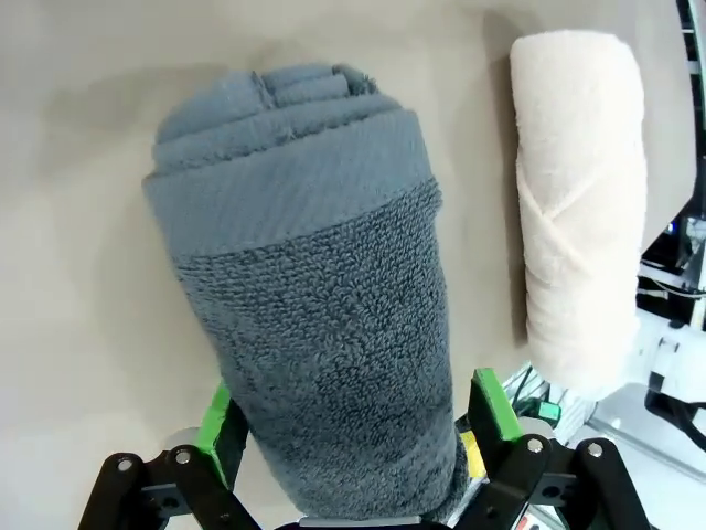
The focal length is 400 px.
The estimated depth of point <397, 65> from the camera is 6.6 in.
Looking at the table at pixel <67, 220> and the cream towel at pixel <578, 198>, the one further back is the cream towel.
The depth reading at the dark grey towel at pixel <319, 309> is 3.7 in.
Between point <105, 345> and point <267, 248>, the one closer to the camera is point <267, 248>.
